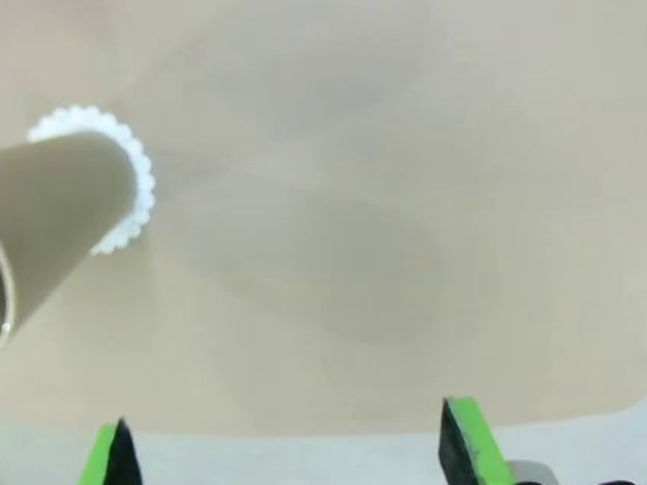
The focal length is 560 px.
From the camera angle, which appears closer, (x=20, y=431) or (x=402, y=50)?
(x=402, y=50)

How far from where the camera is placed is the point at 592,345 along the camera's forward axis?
13.99 inches

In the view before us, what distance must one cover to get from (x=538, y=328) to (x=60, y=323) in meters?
0.334

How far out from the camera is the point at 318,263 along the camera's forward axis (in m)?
0.346

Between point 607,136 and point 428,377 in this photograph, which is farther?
point 428,377

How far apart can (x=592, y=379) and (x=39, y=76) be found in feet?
1.402

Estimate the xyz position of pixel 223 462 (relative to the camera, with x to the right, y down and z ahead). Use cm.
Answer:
(-23.6, 54.2, 129.4)

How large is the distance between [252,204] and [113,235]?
0.096 meters

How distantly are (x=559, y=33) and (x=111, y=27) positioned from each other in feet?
0.861

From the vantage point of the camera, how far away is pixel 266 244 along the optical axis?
0.344 m

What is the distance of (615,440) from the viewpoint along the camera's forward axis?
1187 millimetres

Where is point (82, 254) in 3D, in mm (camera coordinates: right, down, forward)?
(-121, 6, 265)

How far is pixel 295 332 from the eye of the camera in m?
0.364

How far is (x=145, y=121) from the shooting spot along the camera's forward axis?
32.1 centimetres

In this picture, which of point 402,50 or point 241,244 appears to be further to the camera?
point 241,244

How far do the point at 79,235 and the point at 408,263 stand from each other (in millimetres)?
192

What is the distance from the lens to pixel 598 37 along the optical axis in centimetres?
28.8

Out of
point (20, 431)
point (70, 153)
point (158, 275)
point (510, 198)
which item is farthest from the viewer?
point (20, 431)

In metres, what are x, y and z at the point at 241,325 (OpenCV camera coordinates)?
(-0.053, 0.055, 0.365)

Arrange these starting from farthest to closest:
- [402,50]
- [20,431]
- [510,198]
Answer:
1. [20,431]
2. [510,198]
3. [402,50]

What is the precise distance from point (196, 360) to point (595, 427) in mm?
1143

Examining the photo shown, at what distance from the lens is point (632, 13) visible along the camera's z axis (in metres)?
0.280

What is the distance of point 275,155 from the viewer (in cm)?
32.4
